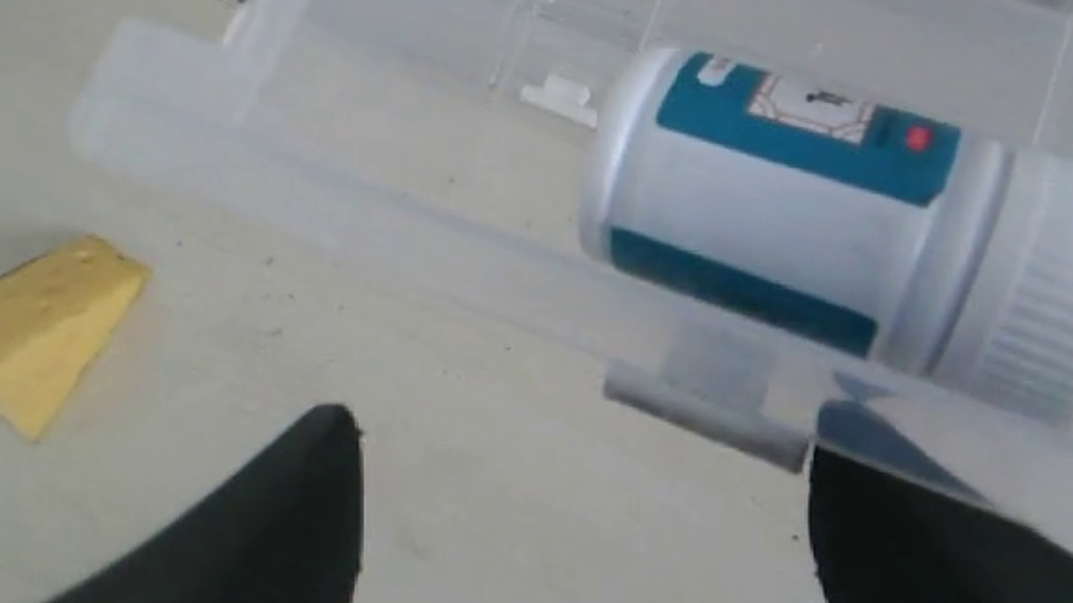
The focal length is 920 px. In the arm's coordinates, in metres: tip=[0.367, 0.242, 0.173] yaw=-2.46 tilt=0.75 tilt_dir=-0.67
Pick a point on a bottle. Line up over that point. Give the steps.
Bottle: pixel (822, 230)
Spot straight below the gripper: (696, 531)
Error right in the picture ≈ 0.030 m
Error up in the picture ≈ 0.019 m
Picture right, in the arm's axes = (cos(yaw), sin(yaw)) = (cos(-2.46), sin(-2.46)) = (-0.777, -0.630)
Picture up, in the arm's axes = (-sin(yaw), cos(yaw)) = (0.630, -0.777)
Move = error right × picture right + error up × picture up = 0.030 × (-0.777, -0.630) + 0.019 × (0.630, -0.777) = (-0.011, -0.034) m
Target = tip + move = (0.367, 0.242) + (-0.011, -0.034) = (0.356, 0.208) m
Distance to move = √((-0.011)² + (-0.034)²) = 0.036 m
Lined up already (within 0.02 m)? 0.036 ≥ 0.02, so no
